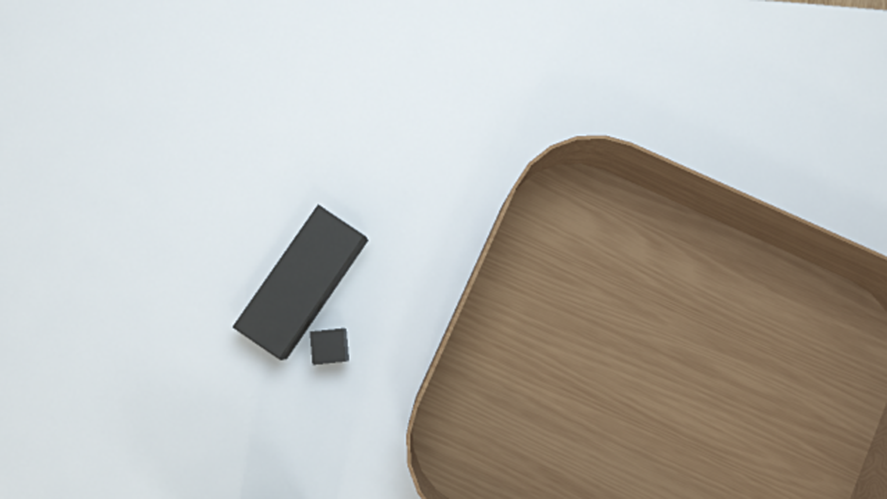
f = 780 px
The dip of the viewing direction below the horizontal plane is 84 deg.
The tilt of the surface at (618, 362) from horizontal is 0 deg.
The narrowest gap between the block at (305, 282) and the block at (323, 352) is 0.004 m.
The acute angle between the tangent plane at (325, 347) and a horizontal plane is 0 deg.
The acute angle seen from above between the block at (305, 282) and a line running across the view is 56 deg.
